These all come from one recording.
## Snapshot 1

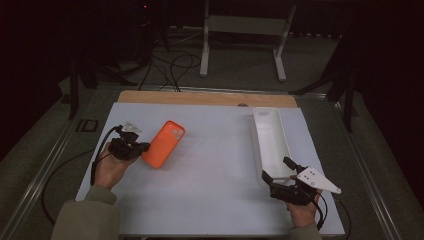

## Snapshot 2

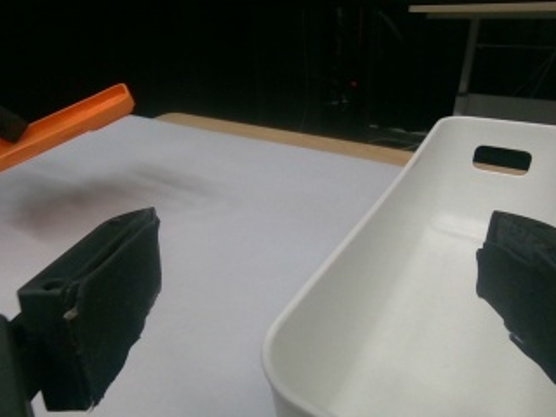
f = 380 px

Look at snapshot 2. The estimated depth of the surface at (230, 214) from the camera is 1.2 feet.
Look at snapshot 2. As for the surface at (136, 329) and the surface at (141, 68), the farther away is the surface at (141, 68).
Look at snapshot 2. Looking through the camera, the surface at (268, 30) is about 4.8 feet away.
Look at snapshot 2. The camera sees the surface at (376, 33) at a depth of 4.9 feet.
